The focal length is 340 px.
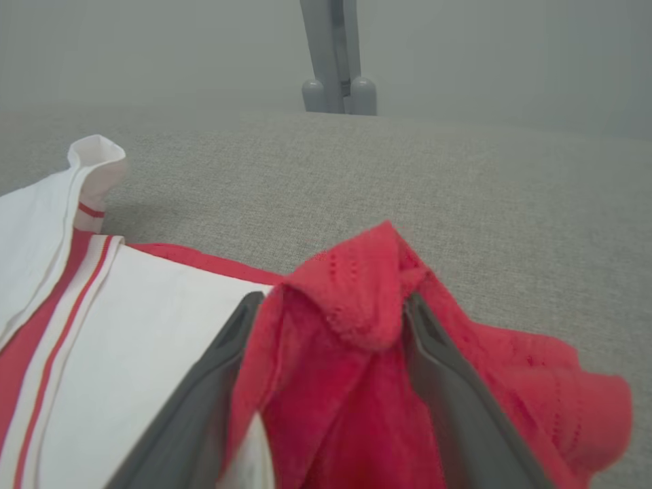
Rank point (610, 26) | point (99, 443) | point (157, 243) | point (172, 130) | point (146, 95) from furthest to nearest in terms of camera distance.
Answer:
point (146, 95), point (610, 26), point (172, 130), point (157, 243), point (99, 443)

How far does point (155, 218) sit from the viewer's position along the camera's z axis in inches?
8.17

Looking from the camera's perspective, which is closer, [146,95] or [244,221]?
[244,221]

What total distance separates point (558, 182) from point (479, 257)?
0.242ft

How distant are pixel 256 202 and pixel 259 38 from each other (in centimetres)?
41.6

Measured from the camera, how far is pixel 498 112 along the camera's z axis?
472mm

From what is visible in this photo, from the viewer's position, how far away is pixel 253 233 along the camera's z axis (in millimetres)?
188

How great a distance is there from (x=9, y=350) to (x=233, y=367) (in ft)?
0.422

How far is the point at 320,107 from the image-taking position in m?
0.555

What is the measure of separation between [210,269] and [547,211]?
173 millimetres

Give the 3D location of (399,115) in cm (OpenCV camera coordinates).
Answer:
(11.3, -20.0, 53.6)

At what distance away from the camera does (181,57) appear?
58.5 cm

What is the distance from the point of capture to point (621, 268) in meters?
0.146

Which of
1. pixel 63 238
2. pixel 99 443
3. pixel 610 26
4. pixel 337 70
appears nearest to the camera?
pixel 99 443

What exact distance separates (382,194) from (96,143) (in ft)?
0.488

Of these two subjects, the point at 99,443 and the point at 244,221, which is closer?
the point at 99,443

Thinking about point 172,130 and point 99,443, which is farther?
point 172,130

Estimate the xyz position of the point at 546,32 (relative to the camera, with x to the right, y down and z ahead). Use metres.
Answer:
(0.247, -0.238, 0.385)

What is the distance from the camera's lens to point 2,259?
16.0cm

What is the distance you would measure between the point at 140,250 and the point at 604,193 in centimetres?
24.5

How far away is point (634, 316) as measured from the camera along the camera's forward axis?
132 millimetres

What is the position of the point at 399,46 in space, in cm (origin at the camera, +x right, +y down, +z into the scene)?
(9.7, -26.0, 46.0)

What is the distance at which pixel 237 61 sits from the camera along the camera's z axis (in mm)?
555
